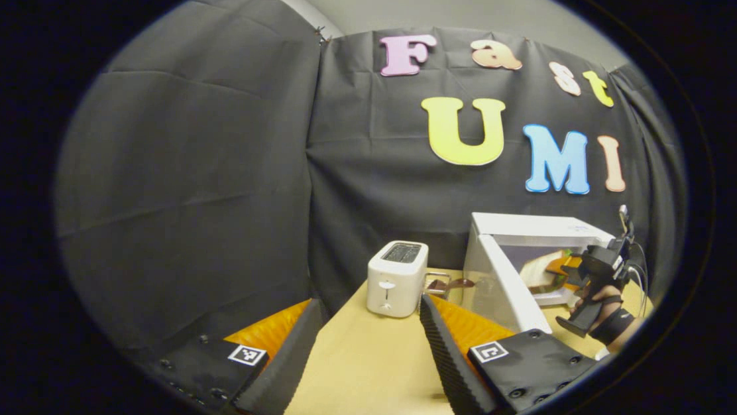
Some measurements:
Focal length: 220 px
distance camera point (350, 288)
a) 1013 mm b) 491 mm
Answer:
a
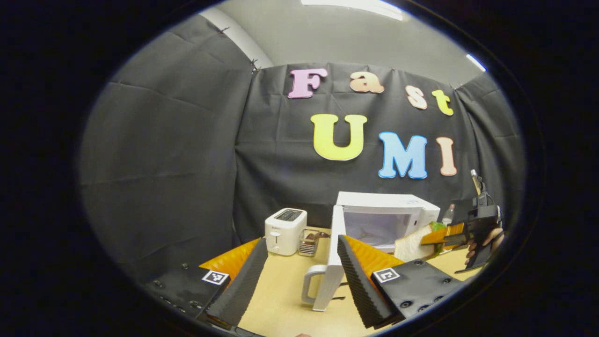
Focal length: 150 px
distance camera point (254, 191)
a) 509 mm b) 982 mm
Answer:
b
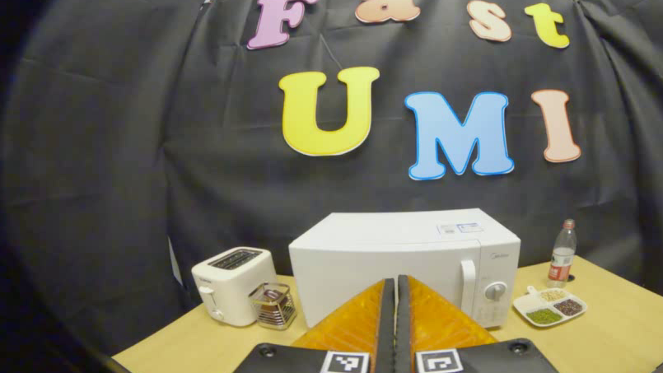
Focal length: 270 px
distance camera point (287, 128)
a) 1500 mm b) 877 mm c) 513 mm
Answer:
b
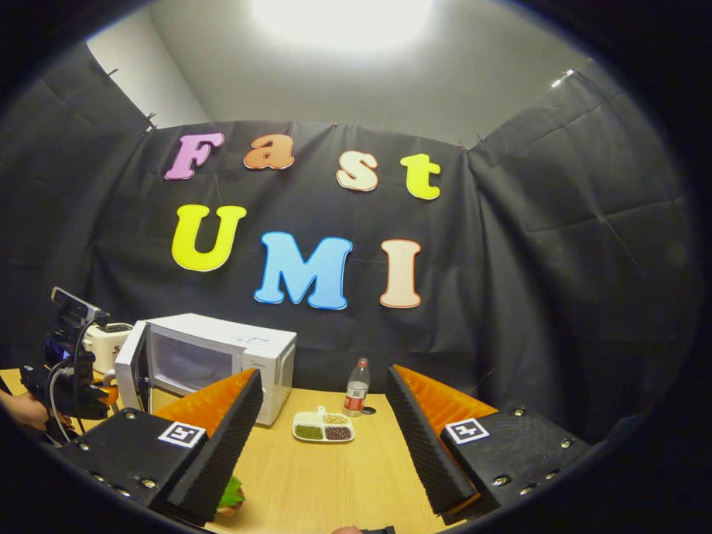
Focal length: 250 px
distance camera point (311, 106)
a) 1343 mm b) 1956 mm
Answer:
b
